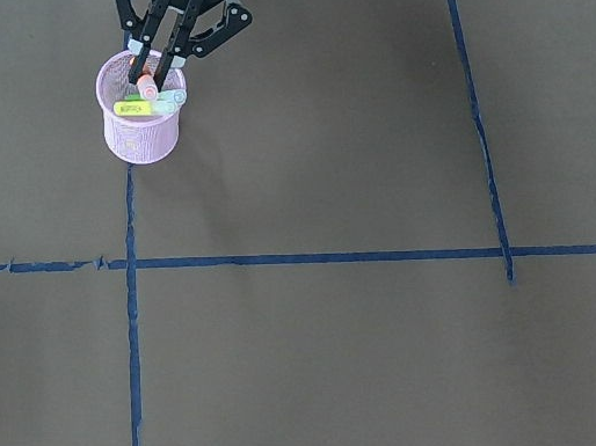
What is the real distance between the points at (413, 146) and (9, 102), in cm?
46.1
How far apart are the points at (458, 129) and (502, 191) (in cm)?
8.7
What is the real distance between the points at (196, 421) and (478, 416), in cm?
27.7
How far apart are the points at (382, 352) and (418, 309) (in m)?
0.061
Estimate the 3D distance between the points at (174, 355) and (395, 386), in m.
0.222
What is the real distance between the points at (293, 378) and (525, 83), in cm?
45.3
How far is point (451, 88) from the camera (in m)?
0.938
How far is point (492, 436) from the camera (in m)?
0.778
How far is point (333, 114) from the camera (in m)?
0.920
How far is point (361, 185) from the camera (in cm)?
88.3
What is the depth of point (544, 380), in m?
0.806
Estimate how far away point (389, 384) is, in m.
0.795
